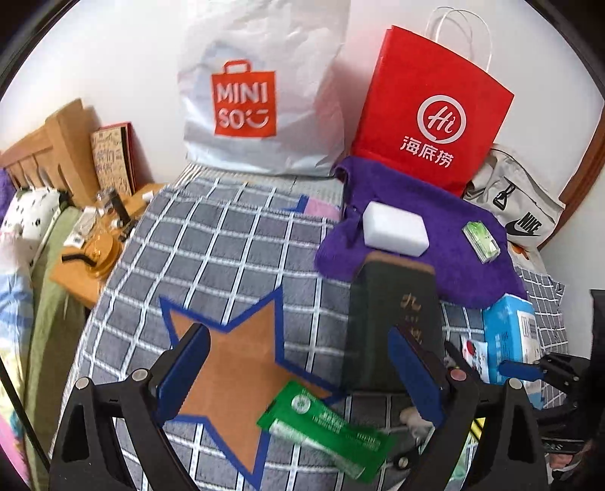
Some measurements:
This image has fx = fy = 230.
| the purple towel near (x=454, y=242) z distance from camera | 32.3cm |
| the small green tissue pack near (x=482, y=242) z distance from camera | 30.4cm |
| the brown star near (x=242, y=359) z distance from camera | 19.4cm |
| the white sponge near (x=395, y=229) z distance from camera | 25.6cm |
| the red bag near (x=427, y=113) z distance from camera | 25.4cm |
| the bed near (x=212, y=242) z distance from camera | 25.9cm |
